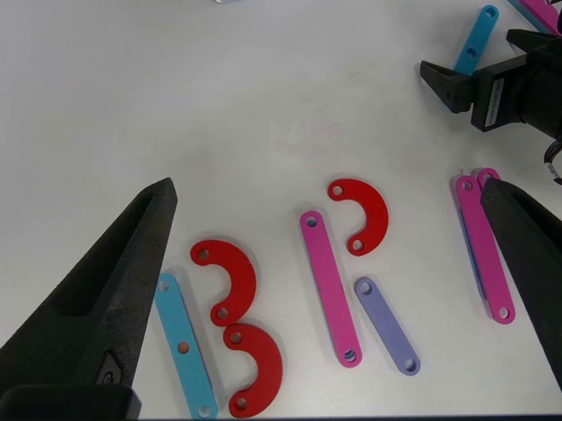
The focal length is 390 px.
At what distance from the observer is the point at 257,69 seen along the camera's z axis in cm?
36.7

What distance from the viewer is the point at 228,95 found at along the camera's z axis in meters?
0.361

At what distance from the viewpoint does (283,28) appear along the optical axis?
37.6 centimetres

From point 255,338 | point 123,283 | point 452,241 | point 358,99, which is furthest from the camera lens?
point 358,99

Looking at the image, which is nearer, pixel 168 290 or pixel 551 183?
pixel 168 290

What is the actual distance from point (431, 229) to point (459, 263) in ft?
0.124

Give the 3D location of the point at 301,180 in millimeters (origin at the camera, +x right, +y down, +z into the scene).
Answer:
(19, -26, 347)

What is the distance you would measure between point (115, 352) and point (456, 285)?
12.39 inches

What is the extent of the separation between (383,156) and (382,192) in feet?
0.110

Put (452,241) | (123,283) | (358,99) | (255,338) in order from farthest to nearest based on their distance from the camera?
(358,99) → (452,241) → (255,338) → (123,283)

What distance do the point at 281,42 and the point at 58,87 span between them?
0.208 meters

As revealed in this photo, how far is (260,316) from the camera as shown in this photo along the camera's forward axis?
326 millimetres

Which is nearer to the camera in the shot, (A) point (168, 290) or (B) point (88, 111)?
(A) point (168, 290)

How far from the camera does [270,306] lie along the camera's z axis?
1.075ft

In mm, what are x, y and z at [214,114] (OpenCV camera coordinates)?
(-60, -87, 358)

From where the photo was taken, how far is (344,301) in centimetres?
32.4

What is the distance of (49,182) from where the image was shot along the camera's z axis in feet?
1.131

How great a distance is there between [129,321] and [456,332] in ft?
1.018

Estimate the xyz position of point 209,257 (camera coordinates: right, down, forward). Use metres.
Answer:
(-0.059, 0.038, 0.328)

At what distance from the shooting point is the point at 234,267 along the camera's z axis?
32.6cm

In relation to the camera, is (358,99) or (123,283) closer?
(123,283)

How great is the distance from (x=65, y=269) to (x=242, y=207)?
0.154m

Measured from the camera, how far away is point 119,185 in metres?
0.345
